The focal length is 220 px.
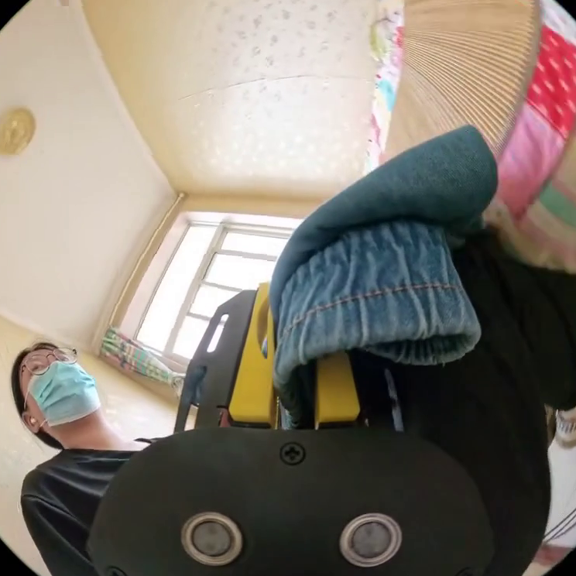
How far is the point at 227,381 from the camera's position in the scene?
67mm

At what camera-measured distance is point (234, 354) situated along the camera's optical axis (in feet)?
0.250

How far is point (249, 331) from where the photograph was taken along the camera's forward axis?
8.5cm

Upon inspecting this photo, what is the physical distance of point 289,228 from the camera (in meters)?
2.361

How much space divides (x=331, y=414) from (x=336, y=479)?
22 mm

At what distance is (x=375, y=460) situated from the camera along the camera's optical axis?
41mm

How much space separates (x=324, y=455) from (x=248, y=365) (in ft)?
0.131

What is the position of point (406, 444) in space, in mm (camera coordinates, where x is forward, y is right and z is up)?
(43, 31, -41)

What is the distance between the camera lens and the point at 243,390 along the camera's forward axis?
0.213 ft

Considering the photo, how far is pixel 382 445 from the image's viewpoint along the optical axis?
0.044 meters

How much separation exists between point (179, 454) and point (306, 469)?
32 mm

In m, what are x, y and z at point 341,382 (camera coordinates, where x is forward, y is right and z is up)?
(0.068, 0.018, -0.032)

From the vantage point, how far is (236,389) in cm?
6.5

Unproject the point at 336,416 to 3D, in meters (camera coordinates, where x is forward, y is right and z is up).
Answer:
(0.058, 0.015, -0.039)

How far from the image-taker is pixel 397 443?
0.143 ft
